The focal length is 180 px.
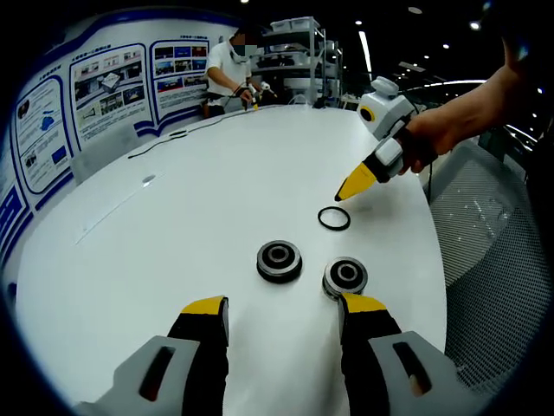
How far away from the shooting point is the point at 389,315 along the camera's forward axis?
7.2 cm

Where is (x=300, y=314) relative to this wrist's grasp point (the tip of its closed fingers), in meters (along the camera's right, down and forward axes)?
(0.014, 0.030, 0.026)

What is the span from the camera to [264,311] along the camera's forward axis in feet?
0.473

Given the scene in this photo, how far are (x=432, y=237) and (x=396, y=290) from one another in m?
0.123

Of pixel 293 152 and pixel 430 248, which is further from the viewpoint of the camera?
pixel 293 152

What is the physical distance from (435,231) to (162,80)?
2559 millimetres

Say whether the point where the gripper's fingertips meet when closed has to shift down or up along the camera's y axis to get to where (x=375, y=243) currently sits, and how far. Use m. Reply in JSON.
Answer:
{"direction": "up", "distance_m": 0.021}

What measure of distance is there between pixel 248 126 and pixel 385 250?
734mm

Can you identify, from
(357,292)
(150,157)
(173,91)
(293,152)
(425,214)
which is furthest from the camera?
(173,91)

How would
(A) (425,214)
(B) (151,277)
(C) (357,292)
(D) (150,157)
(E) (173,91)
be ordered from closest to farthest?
(C) (357,292) → (B) (151,277) → (A) (425,214) → (D) (150,157) → (E) (173,91)

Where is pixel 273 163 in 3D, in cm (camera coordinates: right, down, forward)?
(-1.4, -10.5, 38.4)

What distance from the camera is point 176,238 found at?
0.214 m

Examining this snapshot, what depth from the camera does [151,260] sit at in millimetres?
183

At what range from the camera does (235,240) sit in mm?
213

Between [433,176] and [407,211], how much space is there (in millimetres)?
153

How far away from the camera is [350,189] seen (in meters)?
0.209

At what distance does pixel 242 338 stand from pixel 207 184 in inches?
10.86

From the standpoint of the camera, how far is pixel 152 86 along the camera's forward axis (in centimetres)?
132.5

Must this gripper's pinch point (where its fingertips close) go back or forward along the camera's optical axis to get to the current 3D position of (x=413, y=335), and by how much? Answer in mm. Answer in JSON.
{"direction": "back", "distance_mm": 65}

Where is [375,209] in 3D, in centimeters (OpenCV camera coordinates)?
(14.4, -0.5, 25.2)

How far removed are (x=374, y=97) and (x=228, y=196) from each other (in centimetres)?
26.9

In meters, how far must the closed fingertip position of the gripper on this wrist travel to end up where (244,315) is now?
0.054

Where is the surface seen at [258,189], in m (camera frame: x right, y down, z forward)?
(-0.036, -0.038, 0.300)

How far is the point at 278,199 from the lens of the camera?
10.87 inches

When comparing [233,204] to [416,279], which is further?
[233,204]

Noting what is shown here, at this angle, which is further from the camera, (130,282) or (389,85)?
(389,85)

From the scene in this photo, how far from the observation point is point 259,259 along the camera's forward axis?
0.554 ft
